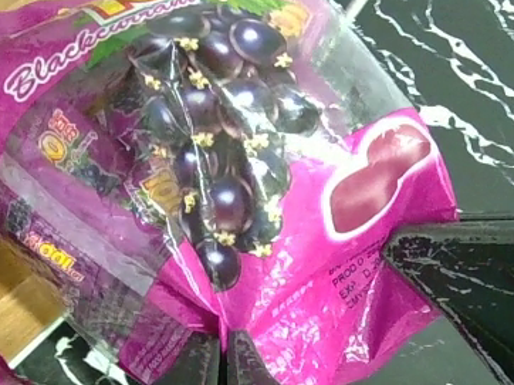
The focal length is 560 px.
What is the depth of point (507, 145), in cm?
35.3
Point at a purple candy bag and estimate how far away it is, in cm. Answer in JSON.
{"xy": [183, 137], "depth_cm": 13.3}
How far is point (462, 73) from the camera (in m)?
0.36
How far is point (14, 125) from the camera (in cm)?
13.7
